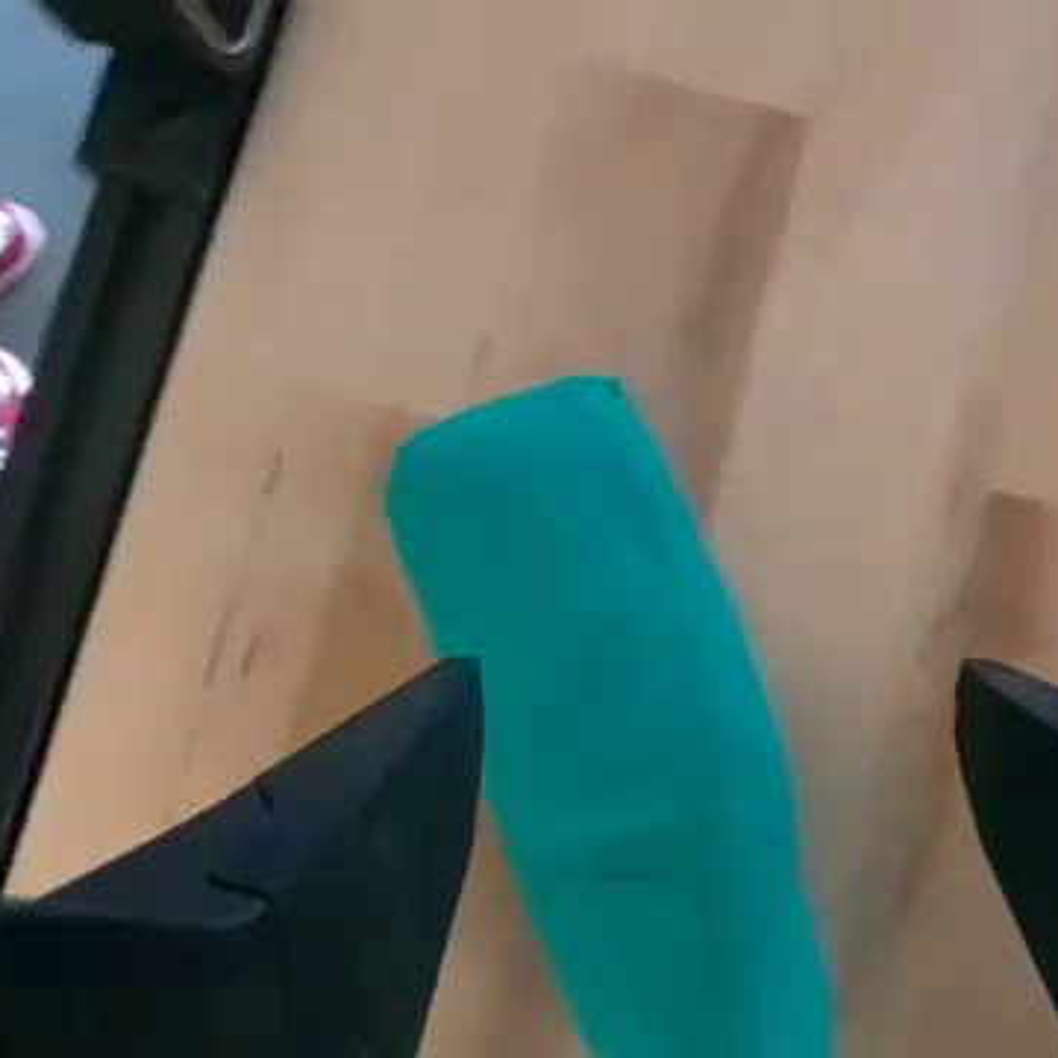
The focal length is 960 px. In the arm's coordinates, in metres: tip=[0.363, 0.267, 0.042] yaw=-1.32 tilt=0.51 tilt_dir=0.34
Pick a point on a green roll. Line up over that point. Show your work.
Green roll: at (551, 542)
Spot straight below the gripper: (726, 689)
Error right in the picture ≈ -0.026 m
Error up in the picture ≈ 0.021 m
Picture right, in the arm's axes = (cos(yaw), sin(yaw)) = (cos(-1.32), sin(-1.32)) = (0.248, -0.969)
Picture up, in the arm's axes = (-sin(yaw), cos(yaw)) = (0.969, 0.248)
Move = error right × picture right + error up × picture up = -0.026 × (0.248, -0.969) + 0.021 × (0.969, 0.248) = (0.014, 0.030) m
New position = tip + move = (0.363, 0.267) + (0.014, 0.030) = (0.377, 0.297) m
Distance to move = √(0.014² + 0.030²) = 0.033 m
Lined up before moving (within 0.02 m)? 0.033 ≥ 0.02, so no
